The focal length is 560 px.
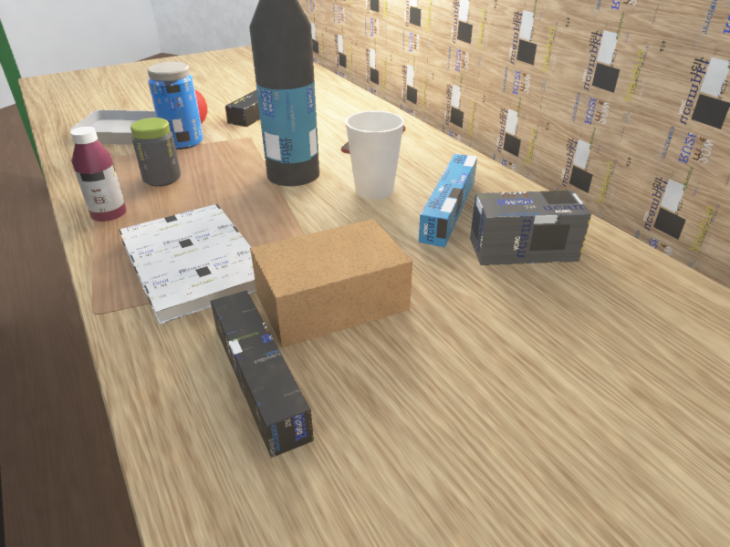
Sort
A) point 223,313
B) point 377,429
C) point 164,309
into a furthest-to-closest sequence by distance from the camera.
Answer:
point 164,309
point 223,313
point 377,429

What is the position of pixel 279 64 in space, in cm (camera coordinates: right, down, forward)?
(-12.0, -29.4, 78.5)

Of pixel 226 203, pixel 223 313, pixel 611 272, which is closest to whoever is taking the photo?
pixel 223 313

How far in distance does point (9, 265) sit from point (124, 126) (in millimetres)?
1114

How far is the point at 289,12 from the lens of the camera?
76.1 cm

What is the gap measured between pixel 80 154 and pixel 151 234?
0.489ft

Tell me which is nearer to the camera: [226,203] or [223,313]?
[223,313]

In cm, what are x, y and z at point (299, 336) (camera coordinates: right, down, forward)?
(-7.0, 6.8, 59.8)

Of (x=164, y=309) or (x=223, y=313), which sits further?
(x=164, y=309)

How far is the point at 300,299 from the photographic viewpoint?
1.870 ft

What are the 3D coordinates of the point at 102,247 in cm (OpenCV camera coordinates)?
(-35.4, -3.5, 75.5)

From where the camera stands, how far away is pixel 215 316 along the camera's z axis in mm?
585

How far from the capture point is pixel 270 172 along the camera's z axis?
0.899 m

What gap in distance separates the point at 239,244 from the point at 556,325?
401 millimetres

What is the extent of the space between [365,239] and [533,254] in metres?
0.226

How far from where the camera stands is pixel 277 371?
0.510 metres

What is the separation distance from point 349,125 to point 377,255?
0.277m

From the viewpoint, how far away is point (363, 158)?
818 millimetres

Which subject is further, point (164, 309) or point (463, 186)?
point (463, 186)

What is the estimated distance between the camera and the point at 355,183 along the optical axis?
867 mm

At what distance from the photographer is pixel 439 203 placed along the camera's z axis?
2.491 ft

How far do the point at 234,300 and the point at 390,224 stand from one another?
11.39 inches

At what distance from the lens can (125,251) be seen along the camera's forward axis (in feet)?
2.452
